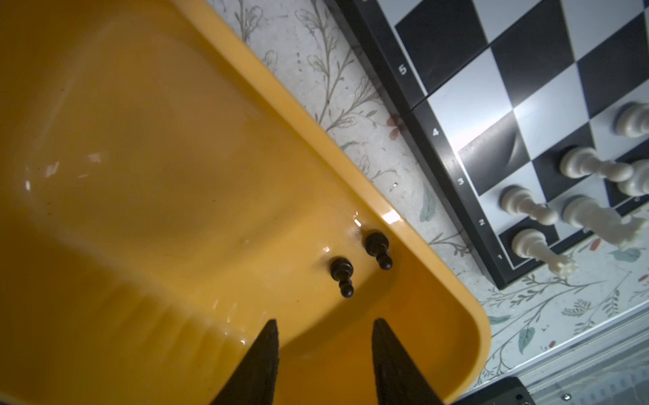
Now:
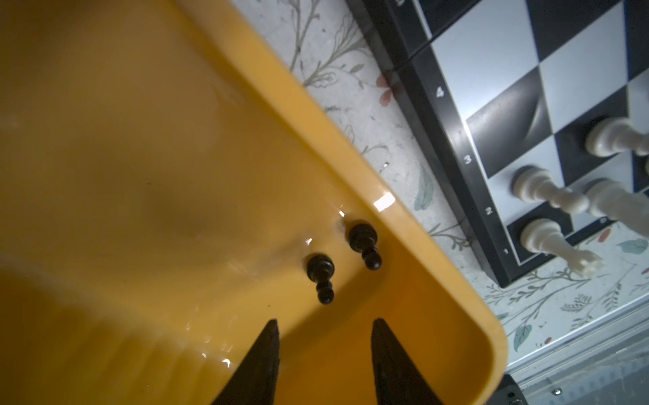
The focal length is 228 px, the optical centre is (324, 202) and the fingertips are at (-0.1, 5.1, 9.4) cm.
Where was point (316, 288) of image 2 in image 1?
[338, 285]
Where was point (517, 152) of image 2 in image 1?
[502, 175]
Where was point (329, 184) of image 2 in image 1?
[349, 200]
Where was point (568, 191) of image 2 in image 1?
[542, 207]
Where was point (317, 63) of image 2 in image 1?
[341, 111]
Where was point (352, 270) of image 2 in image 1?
[369, 270]
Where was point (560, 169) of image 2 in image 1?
[541, 188]
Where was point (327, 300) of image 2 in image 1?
[348, 294]
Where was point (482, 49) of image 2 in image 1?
[467, 101]
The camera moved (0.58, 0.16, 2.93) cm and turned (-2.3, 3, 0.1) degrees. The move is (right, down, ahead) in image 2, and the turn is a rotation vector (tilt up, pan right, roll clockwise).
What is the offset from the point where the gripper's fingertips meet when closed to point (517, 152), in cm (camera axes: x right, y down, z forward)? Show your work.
In image 1: (502, 175)
Lens distortion: small
With the camera's turn undone = (502, 175) rotated by (2.3, -3, -0.1) degrees = (484, 167)
Parallax in x = 484 - 517 = -33 px
Pixels from centre = 484 - 324 = 160 px
Depth = (focal length * move right - pixels from centre * move ahead) / parallax = (228 * 0.58 - 160 * 2.93) / (-33) = (132.24 - 468.8) / (-33) = -336.56 / (-33) = 10.2 cm
Right of the camera ~ 8.7 cm
Down from the camera ~ -2.1 cm
Offset = (right, down, depth) - fingertips = (8.7, -2.1, 10.2) - (-0.1, 5.1, 9.4) = (8.8, -7.2, 0.8) cm
If I closed now, would that point be between the fingertips? no
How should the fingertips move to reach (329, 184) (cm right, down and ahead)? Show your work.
In image 1: (349, 200)
Lens distortion: small
With the camera's turn undone = (349, 200) rotated by (2.3, -3, -0.1) degrees = (337, 191)
Parallax in x = 337 - 329 = 8 px, too small to triangulate
Estimated depth ~ 11.1 cm
Right of the camera = (x - centre x) * depth / focal length = (329 - 324) * 11.1 / 228 = 0.2 cm
Down from the camera = (y - centre y) * depth / focal length = (184 - 202) * 11.1 / 228 = -0.9 cm
Offset = (right, down, depth) - fingertips = (0.2, -0.9, 11.1) - (-0.1, 5.1, 9.4) = (0.3, -6.0, 1.7) cm
If I closed now, would that point be between the fingertips? no
